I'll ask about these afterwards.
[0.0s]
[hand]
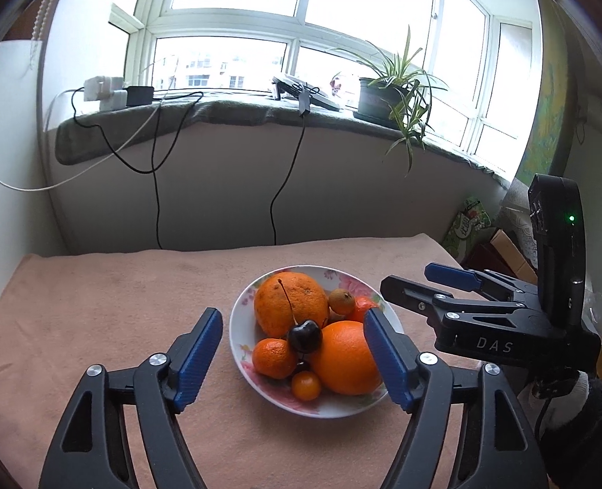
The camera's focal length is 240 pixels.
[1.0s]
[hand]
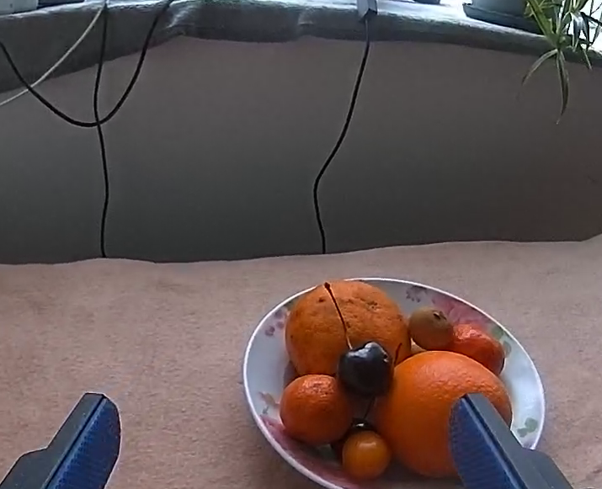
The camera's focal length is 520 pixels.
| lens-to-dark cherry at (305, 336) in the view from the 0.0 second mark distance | 17.0 cm. |
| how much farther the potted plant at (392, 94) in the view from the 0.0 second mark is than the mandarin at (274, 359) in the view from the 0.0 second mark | 27.9 cm. |
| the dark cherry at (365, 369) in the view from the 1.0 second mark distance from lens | 24.1 cm. |
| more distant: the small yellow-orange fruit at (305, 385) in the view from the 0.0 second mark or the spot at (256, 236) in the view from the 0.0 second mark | The spot at (256, 236) in the view from the 0.0 second mark. |
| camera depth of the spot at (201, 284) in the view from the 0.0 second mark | 27.4 cm. |
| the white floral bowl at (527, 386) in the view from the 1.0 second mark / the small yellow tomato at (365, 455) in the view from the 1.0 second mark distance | 12.4 cm. |
